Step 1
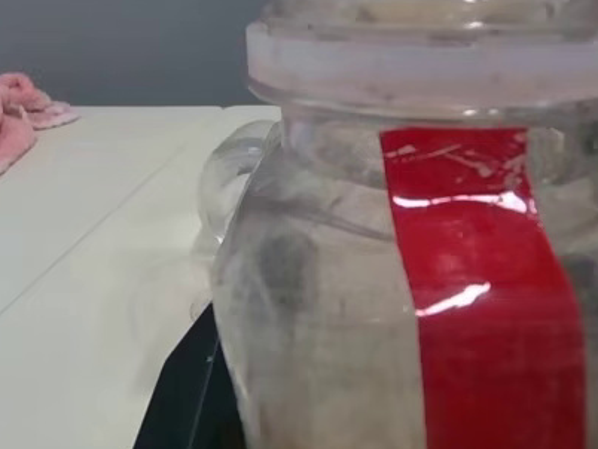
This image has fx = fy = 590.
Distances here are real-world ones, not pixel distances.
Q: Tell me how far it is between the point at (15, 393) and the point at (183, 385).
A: Around 25.8 cm.
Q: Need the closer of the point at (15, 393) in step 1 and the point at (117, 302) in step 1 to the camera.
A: The point at (15, 393) in step 1.
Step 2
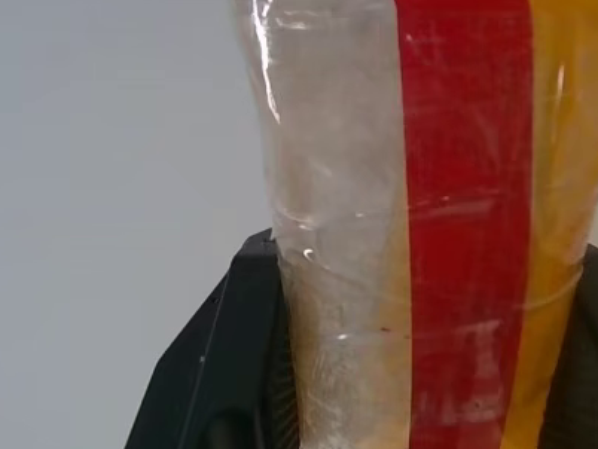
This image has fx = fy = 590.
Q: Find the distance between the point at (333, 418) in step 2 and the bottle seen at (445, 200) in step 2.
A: Around 3.3 cm.
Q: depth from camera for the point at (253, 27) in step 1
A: Around 7.1 cm.
